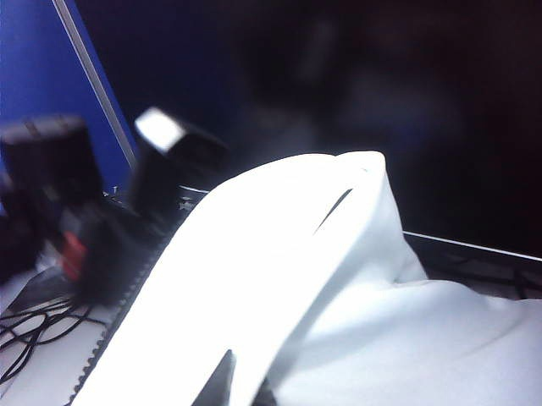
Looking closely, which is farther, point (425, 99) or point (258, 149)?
point (258, 149)

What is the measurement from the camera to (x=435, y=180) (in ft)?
1.071

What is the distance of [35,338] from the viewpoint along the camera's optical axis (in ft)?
1.777

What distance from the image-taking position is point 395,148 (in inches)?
12.89

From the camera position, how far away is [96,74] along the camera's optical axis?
627 millimetres

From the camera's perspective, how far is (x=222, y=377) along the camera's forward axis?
0.277 ft

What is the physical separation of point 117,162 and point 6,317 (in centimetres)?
30.4

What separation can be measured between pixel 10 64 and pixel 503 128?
615 millimetres

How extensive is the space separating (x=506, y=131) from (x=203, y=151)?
0.220 meters

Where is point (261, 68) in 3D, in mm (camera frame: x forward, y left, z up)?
(343, 13, 119)

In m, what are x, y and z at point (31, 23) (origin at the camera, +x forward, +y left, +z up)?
(0.551, 0.350, 0.256)

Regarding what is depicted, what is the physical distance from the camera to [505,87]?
0.260 meters

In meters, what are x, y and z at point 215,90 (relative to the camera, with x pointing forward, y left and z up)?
(0.386, 0.060, 0.112)

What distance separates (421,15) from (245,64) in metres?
0.155

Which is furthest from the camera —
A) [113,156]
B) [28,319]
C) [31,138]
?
[113,156]

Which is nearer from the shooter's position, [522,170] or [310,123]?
[522,170]

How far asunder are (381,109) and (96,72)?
0.507 m

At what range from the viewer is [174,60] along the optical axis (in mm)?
387

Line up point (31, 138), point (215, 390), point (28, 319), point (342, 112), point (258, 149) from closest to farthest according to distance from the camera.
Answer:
point (215, 390), point (31, 138), point (342, 112), point (258, 149), point (28, 319)

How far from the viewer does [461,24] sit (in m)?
0.250

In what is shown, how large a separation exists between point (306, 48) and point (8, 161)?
0.240 meters

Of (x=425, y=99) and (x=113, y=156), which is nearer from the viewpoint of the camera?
(x=425, y=99)

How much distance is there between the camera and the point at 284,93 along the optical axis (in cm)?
34.8
